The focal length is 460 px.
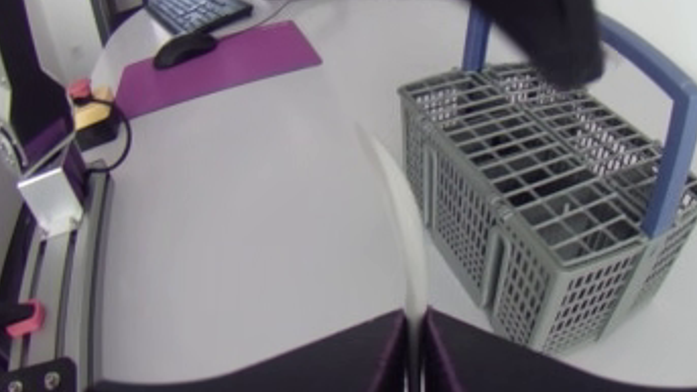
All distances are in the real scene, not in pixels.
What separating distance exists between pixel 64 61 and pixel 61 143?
103.39 inches

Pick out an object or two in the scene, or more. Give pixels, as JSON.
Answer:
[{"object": "thin utensil", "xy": [411, 244]}]

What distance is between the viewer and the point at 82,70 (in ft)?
8.145

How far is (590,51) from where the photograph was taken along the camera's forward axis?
0.090 metres

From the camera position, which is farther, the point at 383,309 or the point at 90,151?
the point at 90,151

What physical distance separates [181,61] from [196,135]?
26.8cm

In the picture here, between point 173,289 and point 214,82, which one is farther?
point 214,82

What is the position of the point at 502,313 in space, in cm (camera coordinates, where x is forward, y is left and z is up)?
(29.8, -10.4, -8.2)

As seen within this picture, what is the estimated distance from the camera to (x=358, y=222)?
428 mm

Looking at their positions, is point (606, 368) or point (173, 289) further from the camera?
point (173, 289)

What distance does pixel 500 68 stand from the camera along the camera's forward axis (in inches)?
15.07

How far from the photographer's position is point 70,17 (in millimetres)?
2272

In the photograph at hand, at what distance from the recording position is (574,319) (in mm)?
259

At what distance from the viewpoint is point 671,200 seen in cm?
20.3

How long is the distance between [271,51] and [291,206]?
40.7cm

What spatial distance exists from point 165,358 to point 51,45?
281.4 centimetres

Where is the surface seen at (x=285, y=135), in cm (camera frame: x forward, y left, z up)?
(55.7, 7.7, 7.4)

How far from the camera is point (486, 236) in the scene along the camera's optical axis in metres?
0.290
